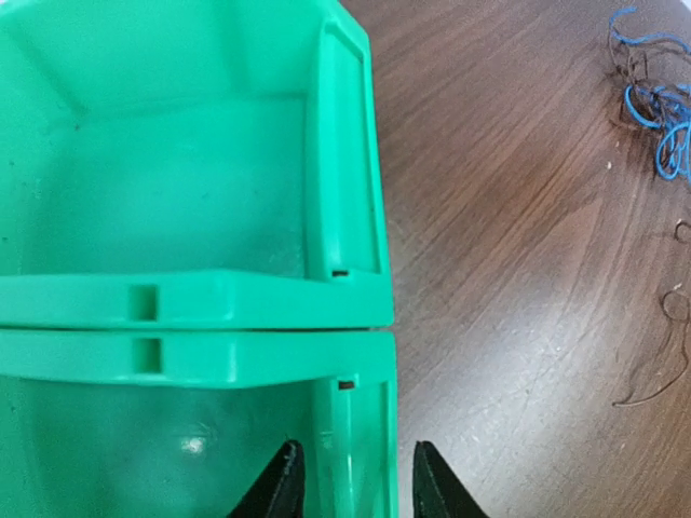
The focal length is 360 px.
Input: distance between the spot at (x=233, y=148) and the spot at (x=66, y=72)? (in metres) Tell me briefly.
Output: Just about 0.089 meters.
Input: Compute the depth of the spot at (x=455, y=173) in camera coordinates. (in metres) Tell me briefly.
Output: Approximately 0.159 meters.
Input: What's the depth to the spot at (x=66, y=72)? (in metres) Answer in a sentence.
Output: I'd say 0.108 meters.
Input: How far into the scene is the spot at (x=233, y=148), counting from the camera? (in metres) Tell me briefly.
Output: Approximately 0.148 meters.
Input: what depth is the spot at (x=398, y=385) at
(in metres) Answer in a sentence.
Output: I'd say 0.140 meters.
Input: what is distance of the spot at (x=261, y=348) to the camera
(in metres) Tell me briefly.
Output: 0.066 meters, roughly.
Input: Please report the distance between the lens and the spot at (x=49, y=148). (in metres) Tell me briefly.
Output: Around 0.135 meters.
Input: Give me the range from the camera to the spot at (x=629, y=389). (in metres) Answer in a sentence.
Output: I'd say 0.154 meters.
